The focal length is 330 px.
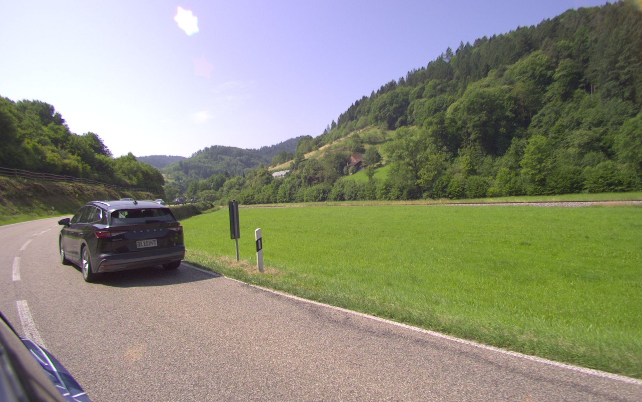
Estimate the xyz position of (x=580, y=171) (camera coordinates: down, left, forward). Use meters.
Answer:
(-6.15, -58.59, 73.82)

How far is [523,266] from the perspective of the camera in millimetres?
13636

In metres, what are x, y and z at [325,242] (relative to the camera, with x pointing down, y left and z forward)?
(3.21, -0.76, 26.05)

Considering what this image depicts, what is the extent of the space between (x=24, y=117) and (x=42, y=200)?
3533 cm

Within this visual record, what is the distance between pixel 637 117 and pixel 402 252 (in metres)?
78.0

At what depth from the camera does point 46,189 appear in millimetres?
38931

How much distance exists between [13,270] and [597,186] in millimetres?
88653

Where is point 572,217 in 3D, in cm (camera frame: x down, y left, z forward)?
(151, -2318, 3009)

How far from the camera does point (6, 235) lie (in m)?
15.9

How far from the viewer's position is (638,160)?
208 ft

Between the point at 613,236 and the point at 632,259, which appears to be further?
the point at 613,236

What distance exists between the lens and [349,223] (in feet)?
121

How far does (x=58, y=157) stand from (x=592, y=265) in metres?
68.3

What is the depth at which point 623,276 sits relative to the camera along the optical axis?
1158 centimetres

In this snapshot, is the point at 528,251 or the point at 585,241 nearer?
the point at 528,251

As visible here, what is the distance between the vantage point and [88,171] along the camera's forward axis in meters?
66.5

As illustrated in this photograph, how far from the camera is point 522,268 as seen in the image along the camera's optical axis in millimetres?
13120

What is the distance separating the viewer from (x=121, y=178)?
253 ft

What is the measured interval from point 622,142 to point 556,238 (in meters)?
65.7

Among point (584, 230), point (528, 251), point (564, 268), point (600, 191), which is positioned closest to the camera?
point (564, 268)

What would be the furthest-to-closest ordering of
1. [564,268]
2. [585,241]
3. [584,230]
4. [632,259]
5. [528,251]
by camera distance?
[584,230]
[585,241]
[528,251]
[632,259]
[564,268]

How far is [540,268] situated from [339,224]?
24541mm

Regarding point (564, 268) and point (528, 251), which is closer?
point (564, 268)
